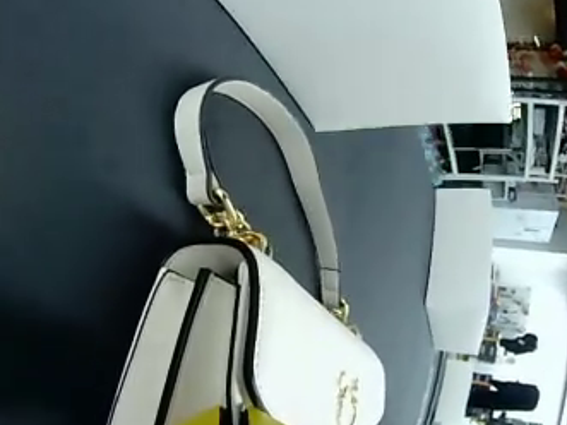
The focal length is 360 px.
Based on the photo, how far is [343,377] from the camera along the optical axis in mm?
168

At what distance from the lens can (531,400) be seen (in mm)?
3351

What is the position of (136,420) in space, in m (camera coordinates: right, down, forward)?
(-0.056, 0.079, 0.114)

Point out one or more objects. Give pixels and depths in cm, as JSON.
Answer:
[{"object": "white handbag", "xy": [269, 372], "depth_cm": 11.3}, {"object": "stiff curved handle", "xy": [304, 180], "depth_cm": 24.9}, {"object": "small gold clasp", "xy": [346, 395], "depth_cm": 16.7}]

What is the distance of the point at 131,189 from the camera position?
0.455ft

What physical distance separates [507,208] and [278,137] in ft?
16.504

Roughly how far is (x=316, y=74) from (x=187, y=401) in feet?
0.643

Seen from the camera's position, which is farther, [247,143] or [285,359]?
[247,143]

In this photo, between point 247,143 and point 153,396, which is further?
point 247,143

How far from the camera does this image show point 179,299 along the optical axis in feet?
0.455

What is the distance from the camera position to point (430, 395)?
3.573 feet

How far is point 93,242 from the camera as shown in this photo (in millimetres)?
122

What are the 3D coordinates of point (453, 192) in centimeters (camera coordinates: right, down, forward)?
(43.1, -6.6, 85.6)

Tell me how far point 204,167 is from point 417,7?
135 mm

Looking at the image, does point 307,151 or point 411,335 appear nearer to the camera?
point 307,151

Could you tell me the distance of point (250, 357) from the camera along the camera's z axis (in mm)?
108

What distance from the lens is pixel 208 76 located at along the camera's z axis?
180mm

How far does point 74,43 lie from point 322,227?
20.2cm
